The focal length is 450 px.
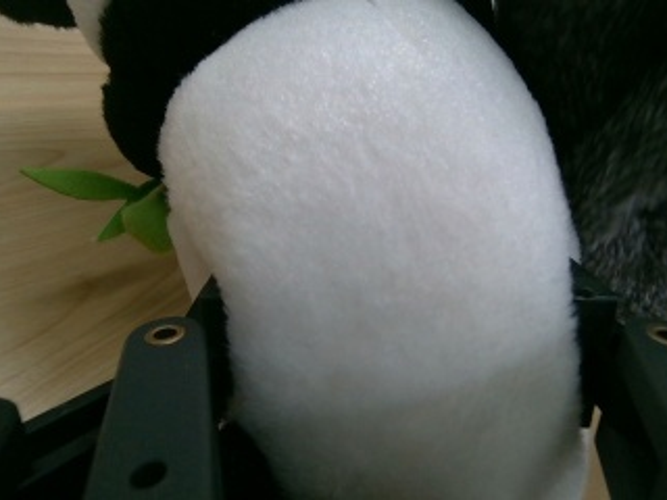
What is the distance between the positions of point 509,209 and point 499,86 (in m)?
0.021

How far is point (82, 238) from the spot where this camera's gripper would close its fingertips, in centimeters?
13.2

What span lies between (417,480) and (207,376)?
0.039 m

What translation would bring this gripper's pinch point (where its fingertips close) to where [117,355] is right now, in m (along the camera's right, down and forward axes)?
(-0.089, 0.031, 0.051)

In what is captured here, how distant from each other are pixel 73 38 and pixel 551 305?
0.279 metres

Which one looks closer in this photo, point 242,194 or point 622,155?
point 242,194

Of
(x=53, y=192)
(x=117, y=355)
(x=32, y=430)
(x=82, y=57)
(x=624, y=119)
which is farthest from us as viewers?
(x=82, y=57)

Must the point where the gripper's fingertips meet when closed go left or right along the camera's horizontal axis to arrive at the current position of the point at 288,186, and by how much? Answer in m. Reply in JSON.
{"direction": "left", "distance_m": 0.018}

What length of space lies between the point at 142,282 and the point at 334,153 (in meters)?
0.142

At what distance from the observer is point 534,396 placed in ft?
0.241

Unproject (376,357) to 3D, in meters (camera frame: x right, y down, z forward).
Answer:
(0.007, 0.017, 0.073)

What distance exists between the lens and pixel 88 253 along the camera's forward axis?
0.592 ft

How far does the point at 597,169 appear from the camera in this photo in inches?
3.98

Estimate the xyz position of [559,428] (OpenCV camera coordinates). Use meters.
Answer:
(0.038, 0.030, 0.076)

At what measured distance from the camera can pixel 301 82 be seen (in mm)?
74

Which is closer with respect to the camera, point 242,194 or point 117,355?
point 242,194

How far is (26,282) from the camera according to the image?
0.527 ft

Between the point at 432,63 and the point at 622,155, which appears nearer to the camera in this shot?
the point at 432,63

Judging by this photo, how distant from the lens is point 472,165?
0.072m

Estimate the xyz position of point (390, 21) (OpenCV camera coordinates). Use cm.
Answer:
(1.0, -3.8, 7.5)

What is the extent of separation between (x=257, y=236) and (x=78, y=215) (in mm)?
147

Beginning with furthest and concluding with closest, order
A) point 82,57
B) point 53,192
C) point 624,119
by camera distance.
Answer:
point 82,57 > point 53,192 > point 624,119

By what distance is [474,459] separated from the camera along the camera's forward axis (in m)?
0.073

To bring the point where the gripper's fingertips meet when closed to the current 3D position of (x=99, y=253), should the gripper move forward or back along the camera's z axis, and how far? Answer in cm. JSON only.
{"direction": "forward", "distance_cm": 7.0}

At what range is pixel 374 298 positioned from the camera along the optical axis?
0.072 m

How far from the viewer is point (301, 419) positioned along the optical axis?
0.076 m
